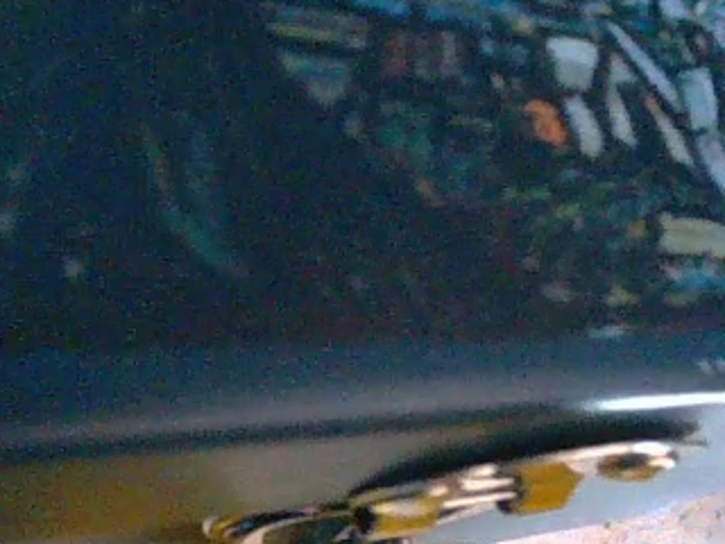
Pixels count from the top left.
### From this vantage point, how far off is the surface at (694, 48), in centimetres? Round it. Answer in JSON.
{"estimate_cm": 7}

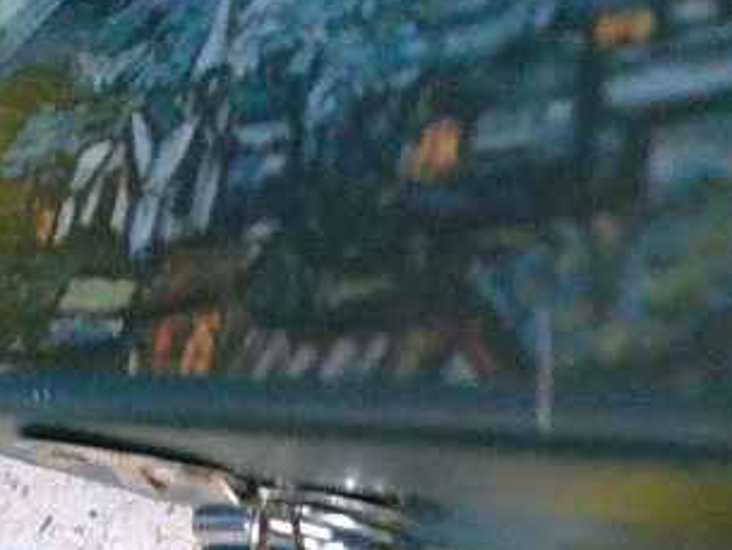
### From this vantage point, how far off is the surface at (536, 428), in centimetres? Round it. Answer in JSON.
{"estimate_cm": 4}

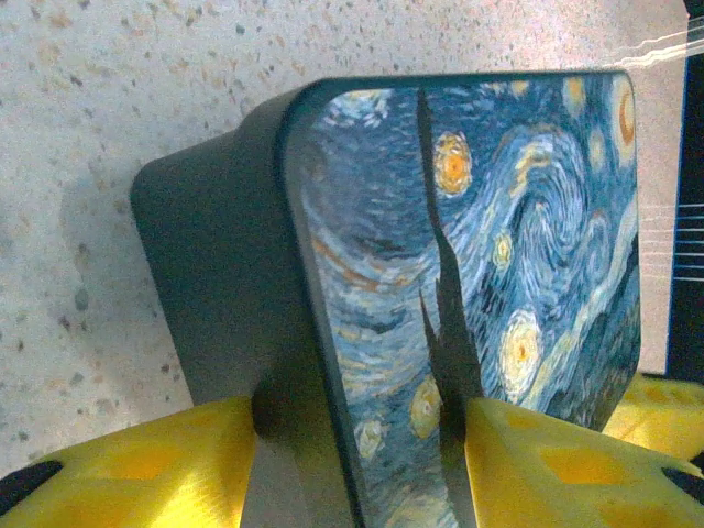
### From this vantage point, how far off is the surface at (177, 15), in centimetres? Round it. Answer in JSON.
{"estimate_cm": 12}

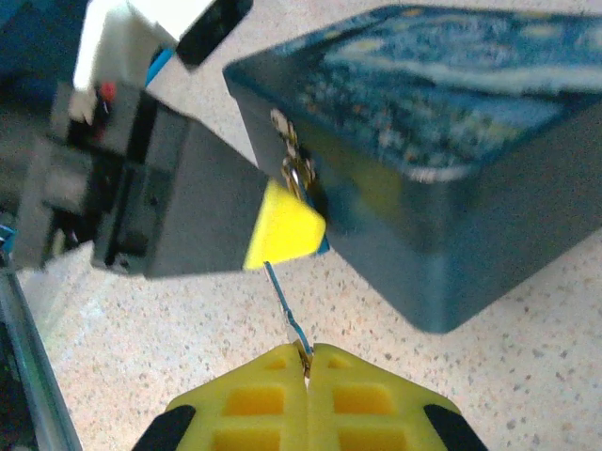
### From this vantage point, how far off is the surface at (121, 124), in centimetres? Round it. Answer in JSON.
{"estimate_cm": 12}

